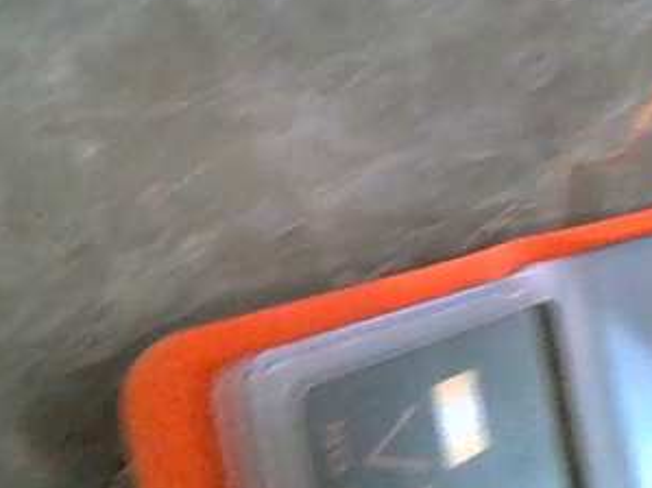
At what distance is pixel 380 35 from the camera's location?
135mm

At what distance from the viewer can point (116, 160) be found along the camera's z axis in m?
0.111

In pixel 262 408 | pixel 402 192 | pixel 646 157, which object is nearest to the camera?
pixel 262 408

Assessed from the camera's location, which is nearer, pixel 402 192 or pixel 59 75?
pixel 59 75

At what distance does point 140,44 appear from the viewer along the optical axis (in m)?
0.114

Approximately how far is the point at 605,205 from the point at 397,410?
70 millimetres

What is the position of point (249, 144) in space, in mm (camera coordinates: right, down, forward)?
(-10, -14, 121)

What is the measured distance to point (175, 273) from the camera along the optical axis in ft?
0.372

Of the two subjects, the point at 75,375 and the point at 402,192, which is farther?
the point at 402,192

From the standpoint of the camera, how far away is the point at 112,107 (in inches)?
4.39

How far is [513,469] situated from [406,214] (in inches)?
1.65

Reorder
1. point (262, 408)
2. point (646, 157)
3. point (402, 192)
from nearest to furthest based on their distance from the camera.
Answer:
point (262, 408) → point (402, 192) → point (646, 157)

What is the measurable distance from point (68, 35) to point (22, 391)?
0.140 feet

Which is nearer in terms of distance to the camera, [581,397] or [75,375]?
[75,375]

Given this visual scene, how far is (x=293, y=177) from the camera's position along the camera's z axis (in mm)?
124

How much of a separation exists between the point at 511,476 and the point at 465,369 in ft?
0.059

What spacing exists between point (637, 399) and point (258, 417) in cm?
7.6

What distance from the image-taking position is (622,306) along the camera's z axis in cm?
14.7

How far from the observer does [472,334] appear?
0.123 m

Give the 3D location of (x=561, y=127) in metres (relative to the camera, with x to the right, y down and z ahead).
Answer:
(0.044, -0.022, 0.155)

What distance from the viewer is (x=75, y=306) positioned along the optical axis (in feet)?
0.350

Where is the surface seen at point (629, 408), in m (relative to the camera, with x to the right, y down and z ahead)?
(0.053, 0.029, 0.144)

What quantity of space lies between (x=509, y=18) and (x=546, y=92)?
0.015 metres
